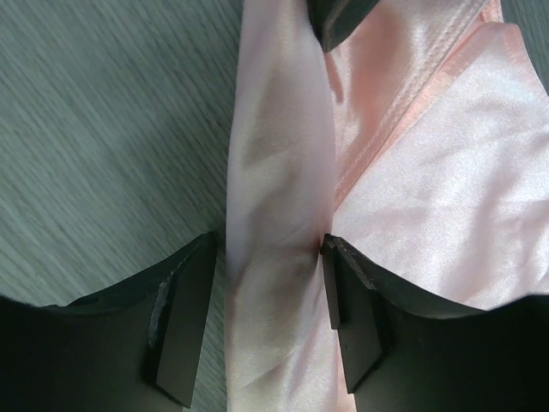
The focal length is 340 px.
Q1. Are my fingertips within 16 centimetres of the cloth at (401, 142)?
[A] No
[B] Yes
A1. B

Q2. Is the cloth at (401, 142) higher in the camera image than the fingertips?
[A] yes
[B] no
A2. A

